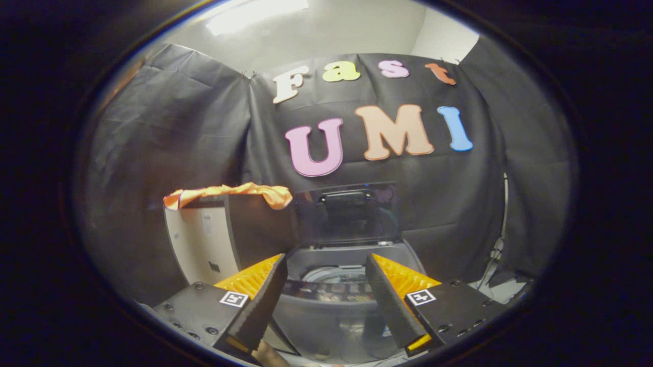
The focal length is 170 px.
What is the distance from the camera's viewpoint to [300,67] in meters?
0.769

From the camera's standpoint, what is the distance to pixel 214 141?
0.640 m

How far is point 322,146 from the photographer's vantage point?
731 millimetres

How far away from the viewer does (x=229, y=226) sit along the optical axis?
0.263 meters

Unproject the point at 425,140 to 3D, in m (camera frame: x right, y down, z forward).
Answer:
(0.433, -0.254, 0.633)

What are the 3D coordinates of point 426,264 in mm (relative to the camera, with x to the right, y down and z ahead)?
(458, 401, 616)

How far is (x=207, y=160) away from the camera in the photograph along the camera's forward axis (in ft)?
2.014

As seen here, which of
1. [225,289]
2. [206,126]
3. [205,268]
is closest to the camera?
[225,289]

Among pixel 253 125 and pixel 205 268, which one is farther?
pixel 253 125

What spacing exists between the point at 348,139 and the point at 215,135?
2.148ft

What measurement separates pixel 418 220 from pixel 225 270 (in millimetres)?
714

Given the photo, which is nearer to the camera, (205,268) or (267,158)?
(205,268)

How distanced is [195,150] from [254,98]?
1.677ft

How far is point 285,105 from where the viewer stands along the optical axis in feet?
2.547

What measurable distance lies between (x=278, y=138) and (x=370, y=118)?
18.23 inches

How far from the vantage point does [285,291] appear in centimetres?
27.4

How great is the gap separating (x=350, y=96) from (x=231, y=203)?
0.770 m

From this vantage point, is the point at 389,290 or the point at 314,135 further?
the point at 314,135

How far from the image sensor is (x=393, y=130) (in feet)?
2.172

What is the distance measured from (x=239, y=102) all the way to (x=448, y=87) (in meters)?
1.241

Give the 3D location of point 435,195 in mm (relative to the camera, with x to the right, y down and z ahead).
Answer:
(463, 29, 624)

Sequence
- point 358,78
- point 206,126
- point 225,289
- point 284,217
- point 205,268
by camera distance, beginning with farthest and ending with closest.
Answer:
point 358,78 → point 206,126 → point 284,217 → point 205,268 → point 225,289

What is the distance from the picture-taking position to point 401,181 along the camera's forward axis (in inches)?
25.88
